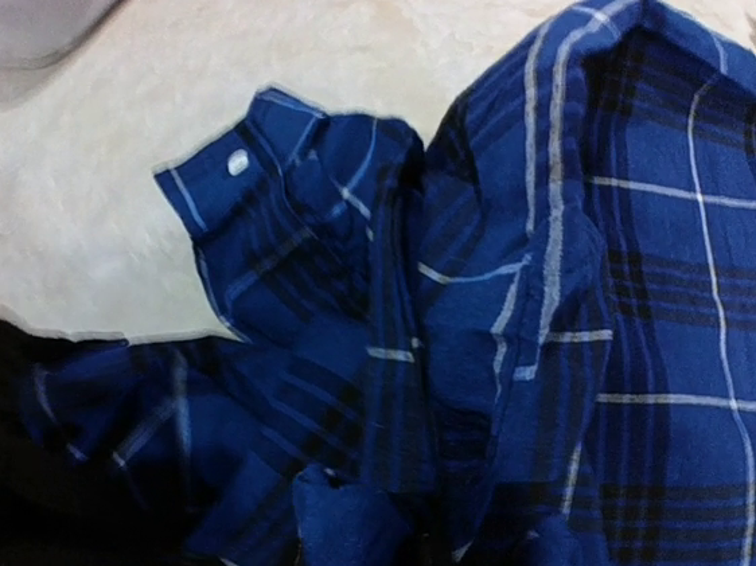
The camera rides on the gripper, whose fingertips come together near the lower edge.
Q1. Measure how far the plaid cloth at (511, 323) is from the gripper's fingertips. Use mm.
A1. That's about 73 mm.

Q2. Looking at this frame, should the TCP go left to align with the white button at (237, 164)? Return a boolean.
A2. true

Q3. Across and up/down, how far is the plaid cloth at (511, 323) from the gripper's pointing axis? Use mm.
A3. The alignment correction needed for the plaid cloth at (511, 323) in the gripper's frame is 42 mm right and 35 mm up.

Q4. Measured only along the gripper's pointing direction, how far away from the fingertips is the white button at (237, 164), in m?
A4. The white button at (237, 164): 0.187 m.

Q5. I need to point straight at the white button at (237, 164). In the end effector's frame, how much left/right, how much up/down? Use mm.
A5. The gripper should go 66 mm left and 66 mm up.

